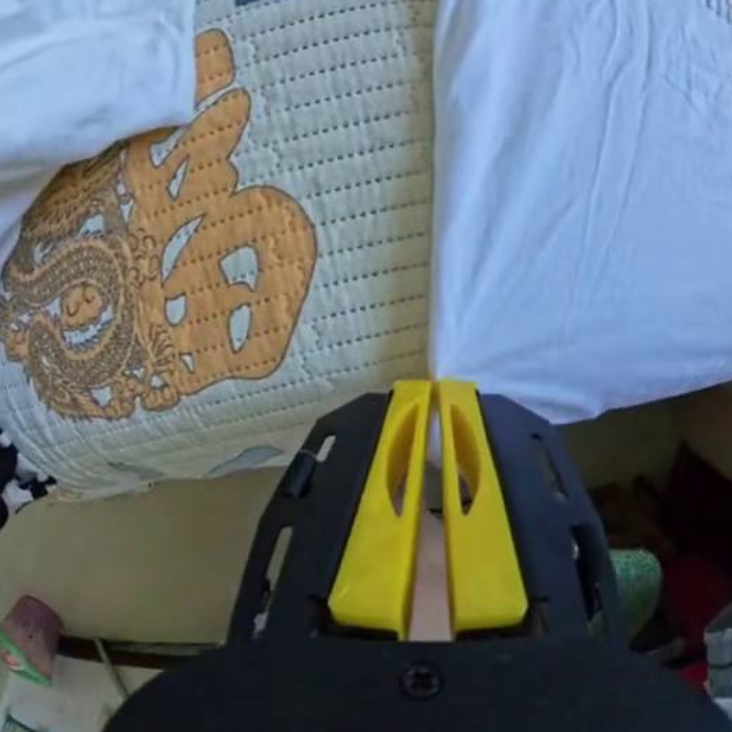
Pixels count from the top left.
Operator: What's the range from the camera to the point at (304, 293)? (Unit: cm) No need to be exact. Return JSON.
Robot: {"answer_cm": 17}
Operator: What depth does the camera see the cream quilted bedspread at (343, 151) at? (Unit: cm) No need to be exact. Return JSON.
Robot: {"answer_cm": 15}
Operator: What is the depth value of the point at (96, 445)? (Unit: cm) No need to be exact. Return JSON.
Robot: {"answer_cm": 20}
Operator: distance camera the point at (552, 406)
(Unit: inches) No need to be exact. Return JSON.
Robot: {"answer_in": 8}
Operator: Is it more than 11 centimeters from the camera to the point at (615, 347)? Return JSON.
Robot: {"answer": true}
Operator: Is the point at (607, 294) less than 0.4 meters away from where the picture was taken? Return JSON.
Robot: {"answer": true}
